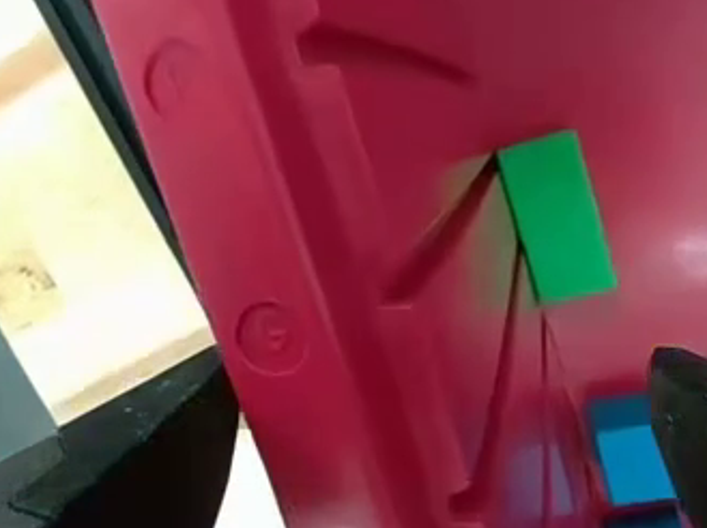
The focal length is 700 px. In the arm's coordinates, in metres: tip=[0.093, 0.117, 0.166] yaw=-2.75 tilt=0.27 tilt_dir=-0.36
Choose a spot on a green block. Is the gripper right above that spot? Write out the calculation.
Green block: pixel (553, 215)
Spot straight below the gripper: (495, 230)
Offset right in the image ≈ 0.023 m
Offset up in the image ≈ 0.008 m
Image right, in the arm's axes = (cos(yaw), sin(yaw)) = (cos(-2.75), sin(-2.75)) = (-0.924, -0.382)
Image up, in the arm's axes = (-sin(yaw), cos(yaw)) = (0.382, -0.924)
Move = offset right · image right + offset up · image up = 0.023 · (-0.924, -0.382) + 0.008 · (0.382, -0.924) = (-0.018, -0.016) m
Goal = tip + move = (0.093, 0.117) + (-0.018, -0.016) = (0.075, 0.101) m
Distance to move = √((-0.018)² + (-0.016)²) = 0.024 m
Lined up (within 0.02 m)? 0.024 ≥ 0.02, so no
